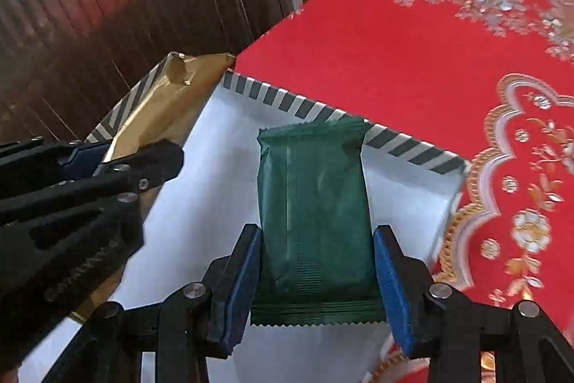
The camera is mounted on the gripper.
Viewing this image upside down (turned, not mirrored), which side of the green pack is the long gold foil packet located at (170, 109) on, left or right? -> right
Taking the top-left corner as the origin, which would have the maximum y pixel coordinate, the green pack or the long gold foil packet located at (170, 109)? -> the green pack
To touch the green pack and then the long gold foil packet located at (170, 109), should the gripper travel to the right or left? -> left
